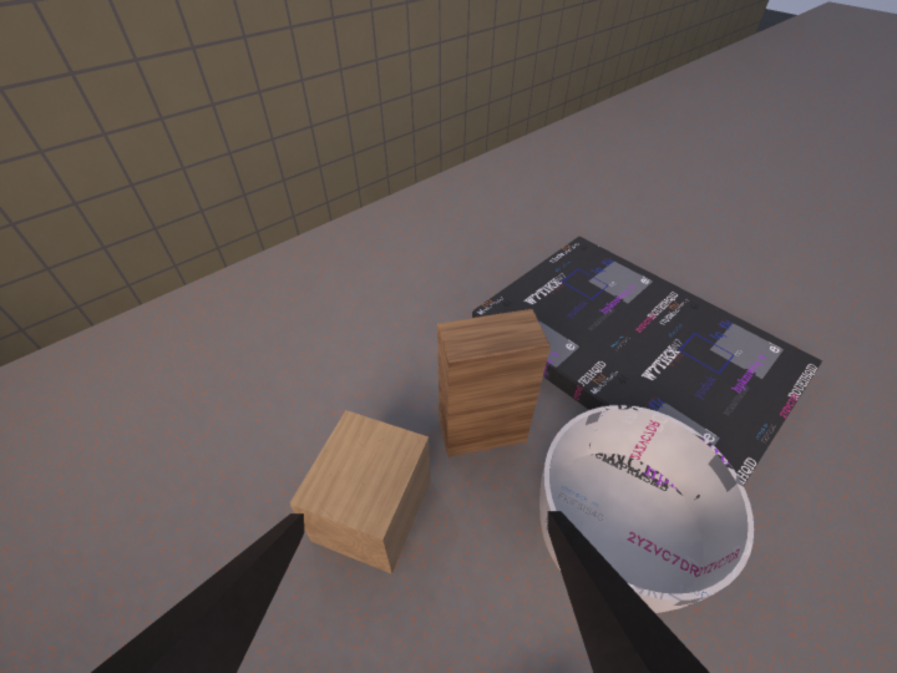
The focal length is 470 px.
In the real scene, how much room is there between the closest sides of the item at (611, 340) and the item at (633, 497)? approximately 0.7cm
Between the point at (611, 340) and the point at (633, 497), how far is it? approximately 11.7cm
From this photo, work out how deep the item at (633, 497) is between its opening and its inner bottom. approximately 4.3cm
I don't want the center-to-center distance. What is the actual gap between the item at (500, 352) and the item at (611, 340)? approximately 3.6cm
